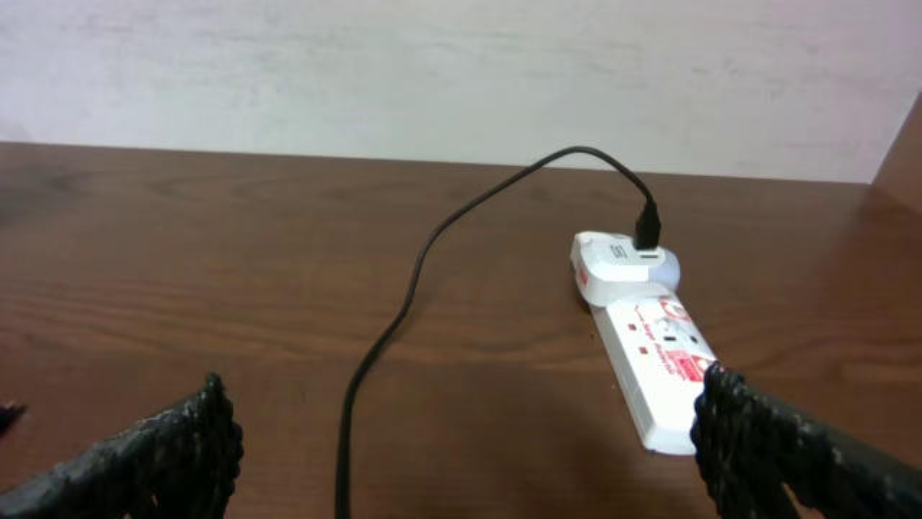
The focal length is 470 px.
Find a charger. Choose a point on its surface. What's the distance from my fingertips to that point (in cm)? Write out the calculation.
Where the fingertips would meet: pixel (455, 429), depth ≈ 9.5 cm
Charger: pixel (660, 355), depth ≈ 29.2 cm
Ahead = object depth - fingertip depth = 29.2 - 9.5 = 19.7 cm
Right of the fingertips ≈ 12.8 cm
Down from the fingertips ≈ 2.7 cm
Distance = √(ahead² + right² + down²) = √(19.7² + 12.8² + 2.7²) = 23.6 cm
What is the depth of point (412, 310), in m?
0.360
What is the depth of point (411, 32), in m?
0.523
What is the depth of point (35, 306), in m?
0.344
